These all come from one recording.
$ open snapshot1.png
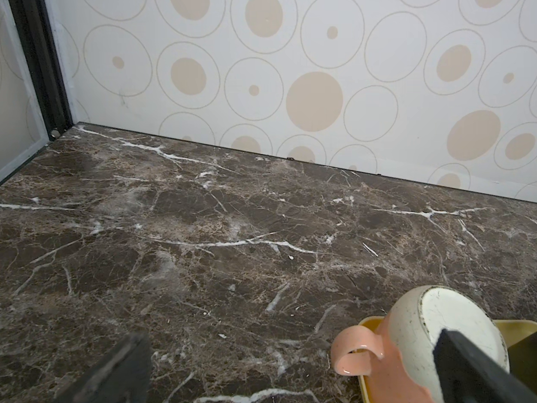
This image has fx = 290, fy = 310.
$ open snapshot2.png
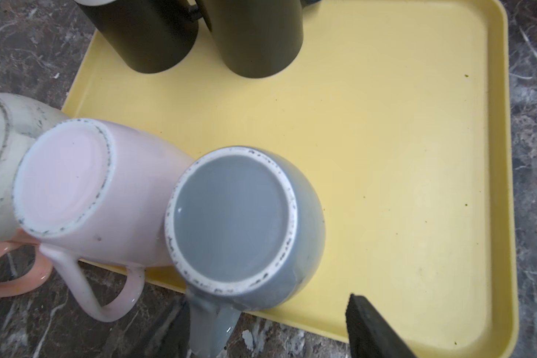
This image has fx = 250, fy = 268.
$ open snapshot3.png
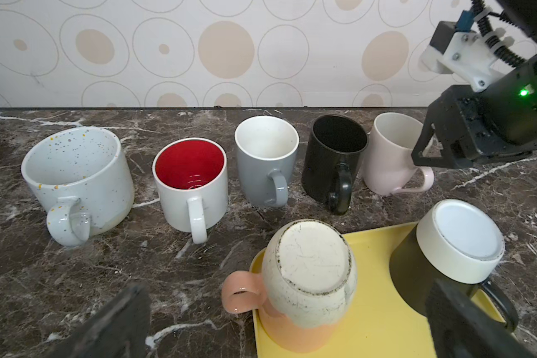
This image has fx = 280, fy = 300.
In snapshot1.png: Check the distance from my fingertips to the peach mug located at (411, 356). Roughly 15.7 centimeters
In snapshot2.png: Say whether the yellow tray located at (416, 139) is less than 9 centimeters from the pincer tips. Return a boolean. False
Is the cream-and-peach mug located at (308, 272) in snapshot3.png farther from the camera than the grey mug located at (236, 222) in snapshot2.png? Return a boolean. True
